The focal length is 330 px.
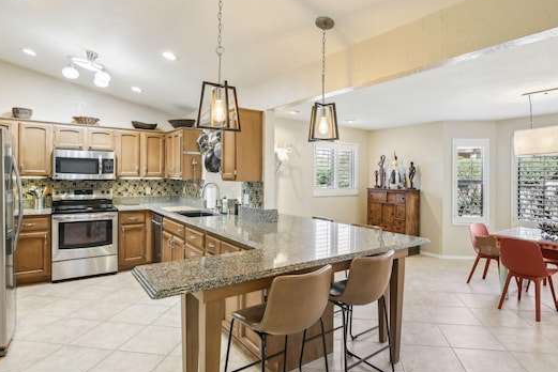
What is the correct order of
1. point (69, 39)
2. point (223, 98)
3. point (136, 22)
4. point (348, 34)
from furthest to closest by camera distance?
point (69, 39) → point (136, 22) → point (348, 34) → point (223, 98)

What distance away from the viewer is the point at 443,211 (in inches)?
221

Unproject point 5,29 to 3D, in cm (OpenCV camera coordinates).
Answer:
(-291, -169, 372)

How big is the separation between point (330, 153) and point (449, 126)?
2168mm

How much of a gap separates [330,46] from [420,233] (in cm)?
443

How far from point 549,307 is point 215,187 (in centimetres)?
436

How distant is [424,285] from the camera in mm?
4228

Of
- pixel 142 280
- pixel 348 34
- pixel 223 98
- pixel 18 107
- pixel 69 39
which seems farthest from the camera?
pixel 18 107

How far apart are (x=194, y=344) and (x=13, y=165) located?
7.69 ft

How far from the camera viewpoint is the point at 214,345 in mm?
1636

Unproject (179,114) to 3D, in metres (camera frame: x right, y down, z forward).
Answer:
(-1.73, -1.26, 5.93)

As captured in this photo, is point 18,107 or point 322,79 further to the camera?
point 18,107

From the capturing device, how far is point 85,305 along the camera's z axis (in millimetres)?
3738

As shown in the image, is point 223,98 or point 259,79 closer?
point 223,98

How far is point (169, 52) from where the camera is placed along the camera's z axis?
353cm

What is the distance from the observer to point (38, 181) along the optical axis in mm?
5055

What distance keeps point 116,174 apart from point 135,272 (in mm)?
3928

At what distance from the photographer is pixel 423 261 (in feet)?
17.9

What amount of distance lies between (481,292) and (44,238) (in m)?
5.55

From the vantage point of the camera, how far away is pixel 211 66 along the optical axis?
12.0 ft

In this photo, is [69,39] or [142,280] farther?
[69,39]

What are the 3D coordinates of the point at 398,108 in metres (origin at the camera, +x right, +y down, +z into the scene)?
(1.78, -1.15, 4.75)

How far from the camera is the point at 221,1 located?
2429 mm
